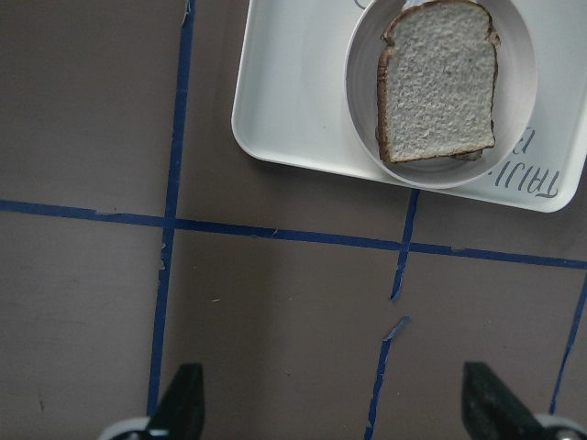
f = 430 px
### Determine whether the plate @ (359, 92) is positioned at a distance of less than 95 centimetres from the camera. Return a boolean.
true

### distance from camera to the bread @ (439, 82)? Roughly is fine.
39 centimetres

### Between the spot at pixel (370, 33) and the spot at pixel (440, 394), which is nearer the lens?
the spot at pixel (370, 33)

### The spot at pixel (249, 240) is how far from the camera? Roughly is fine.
42 centimetres

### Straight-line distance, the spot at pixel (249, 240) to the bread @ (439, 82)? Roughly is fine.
23 centimetres

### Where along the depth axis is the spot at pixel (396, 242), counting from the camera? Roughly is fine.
45 centimetres

